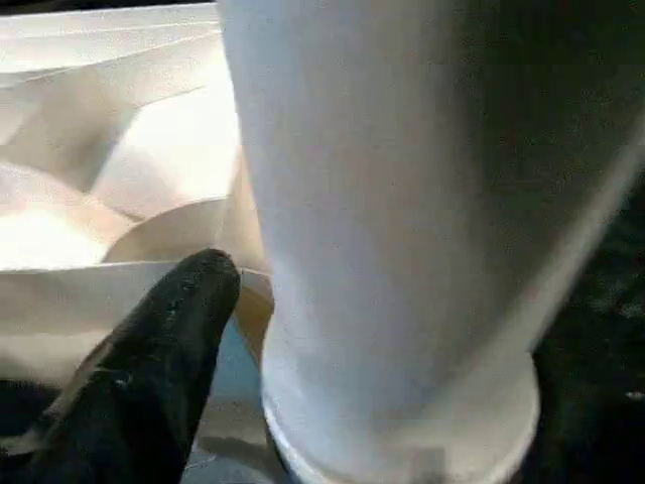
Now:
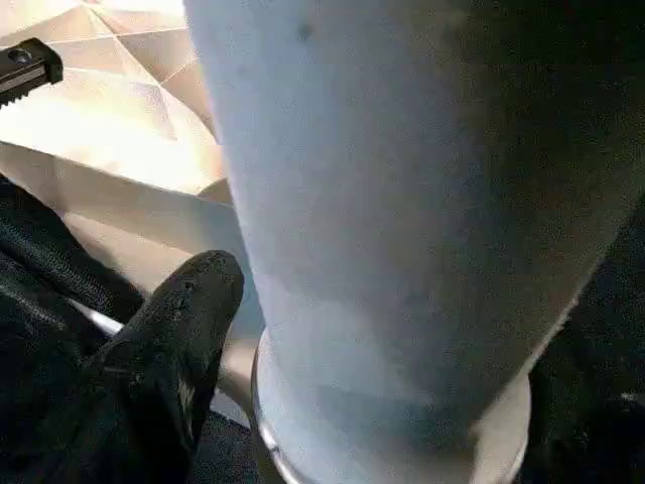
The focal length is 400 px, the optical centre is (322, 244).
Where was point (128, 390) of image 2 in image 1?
on the gripper
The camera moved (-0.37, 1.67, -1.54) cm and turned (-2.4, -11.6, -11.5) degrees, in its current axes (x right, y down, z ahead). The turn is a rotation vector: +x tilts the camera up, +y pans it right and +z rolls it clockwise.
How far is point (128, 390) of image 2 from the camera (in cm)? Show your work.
In image 1: it moves with the camera, so can't triangulate
Depth by eye ≈ 7.0 cm
